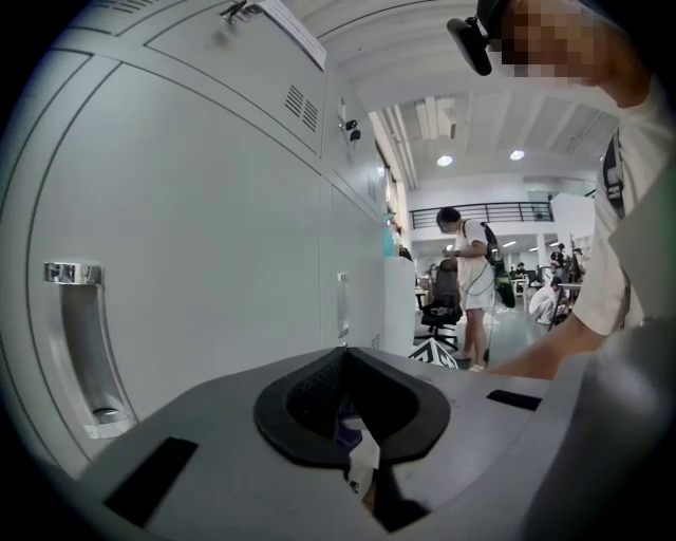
### how far apart point (x=329, y=201) and point (x=442, y=336)
In cm, please. Round it.
About 224 cm.

### Report the depth value at point (x=219, y=357). In cm, please. Round it.
About 10 cm.

### Where along the depth axis is point (x=304, y=316), counting from the camera? In cm, please. Round it.
About 18 cm.

